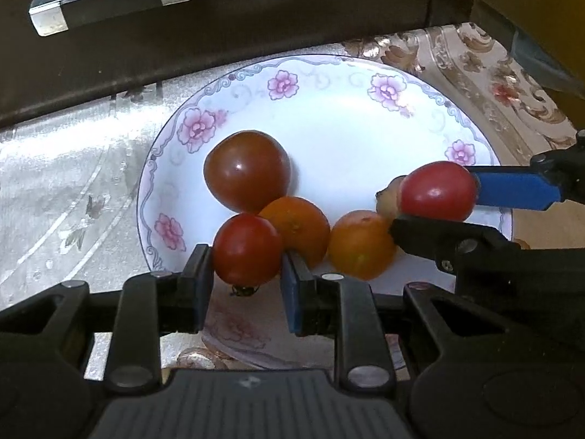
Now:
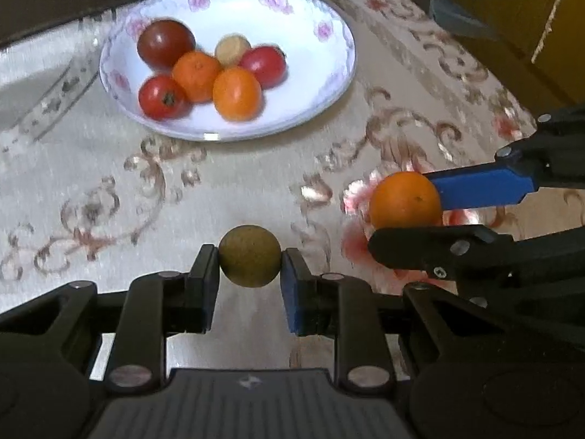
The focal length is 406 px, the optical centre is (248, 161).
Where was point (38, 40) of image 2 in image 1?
[55, 122]
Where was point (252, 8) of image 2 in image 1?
[358, 103]
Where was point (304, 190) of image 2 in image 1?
hidden
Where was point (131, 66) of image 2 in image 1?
[188, 201]
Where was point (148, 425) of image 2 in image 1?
on the gripper
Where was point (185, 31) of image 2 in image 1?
[271, 159]
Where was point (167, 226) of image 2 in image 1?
out of view
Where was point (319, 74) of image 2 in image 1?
hidden
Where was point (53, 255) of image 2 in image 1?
out of view
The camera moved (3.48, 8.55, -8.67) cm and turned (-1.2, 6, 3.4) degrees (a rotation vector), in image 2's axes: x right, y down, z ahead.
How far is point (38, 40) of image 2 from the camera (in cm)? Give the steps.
Same point in image 1: (55, 122)
Lens distortion: too large to triangulate
Estimated depth ≈ 31.5 cm
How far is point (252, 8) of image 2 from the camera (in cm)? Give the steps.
Same point in image 1: (358, 103)
Lens distortion: too large to triangulate
Estimated depth ≈ 32.4 cm
